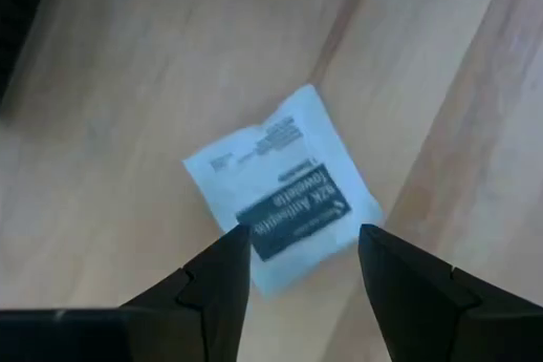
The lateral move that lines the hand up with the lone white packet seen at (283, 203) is 6 mm to the left.
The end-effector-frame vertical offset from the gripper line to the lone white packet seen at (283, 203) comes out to 5 mm up.
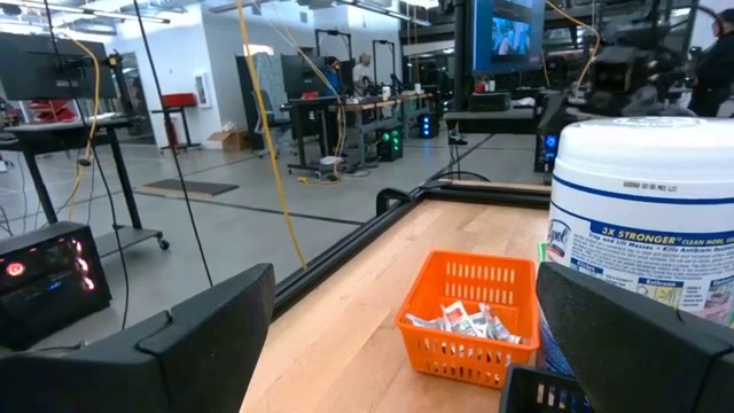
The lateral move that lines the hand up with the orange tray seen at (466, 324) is 81 mm to the right.
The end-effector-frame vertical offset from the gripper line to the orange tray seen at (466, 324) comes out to 168 mm down.
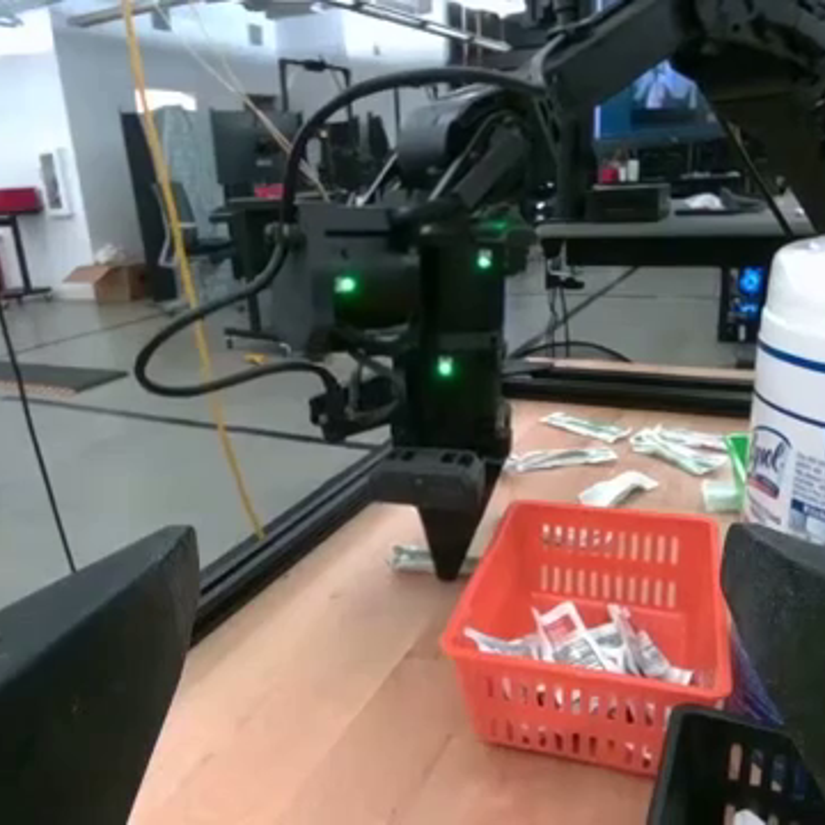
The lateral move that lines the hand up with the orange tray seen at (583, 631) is 85 mm to the right.
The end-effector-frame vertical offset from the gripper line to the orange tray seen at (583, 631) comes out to 166 mm down.
